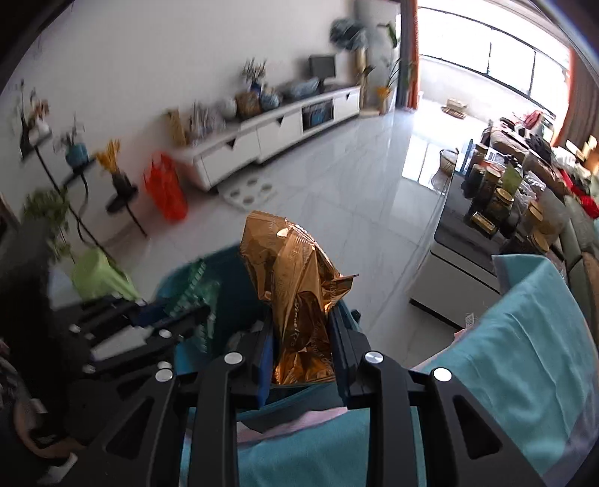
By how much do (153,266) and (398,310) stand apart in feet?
4.26

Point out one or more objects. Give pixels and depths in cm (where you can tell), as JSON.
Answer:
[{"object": "gold snack bag", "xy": [296, 281], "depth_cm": 10.4}, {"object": "turquoise tablecloth", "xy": [524, 356]}]

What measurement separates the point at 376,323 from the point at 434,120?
3093mm

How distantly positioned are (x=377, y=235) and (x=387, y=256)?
0.14 meters

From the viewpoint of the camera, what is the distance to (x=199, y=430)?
0.04 metres

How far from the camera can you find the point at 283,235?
12.1cm

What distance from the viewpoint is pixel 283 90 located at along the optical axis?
1625 mm

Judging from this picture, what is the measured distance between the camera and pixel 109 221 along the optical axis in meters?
1.17

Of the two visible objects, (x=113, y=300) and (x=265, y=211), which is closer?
(x=113, y=300)

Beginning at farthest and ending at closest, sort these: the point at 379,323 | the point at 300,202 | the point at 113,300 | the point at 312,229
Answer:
the point at 300,202, the point at 312,229, the point at 379,323, the point at 113,300

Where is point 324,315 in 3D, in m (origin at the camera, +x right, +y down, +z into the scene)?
(0.011, 0.026, 0.105)

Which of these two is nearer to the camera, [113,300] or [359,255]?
[113,300]

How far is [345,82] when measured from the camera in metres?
2.17

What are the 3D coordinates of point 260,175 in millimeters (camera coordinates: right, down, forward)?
(-296, -615, 1580)

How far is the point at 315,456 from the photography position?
0.10 m

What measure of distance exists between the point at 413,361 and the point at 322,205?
0.97 m

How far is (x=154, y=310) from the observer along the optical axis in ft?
0.50

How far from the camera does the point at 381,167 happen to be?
5.228 ft
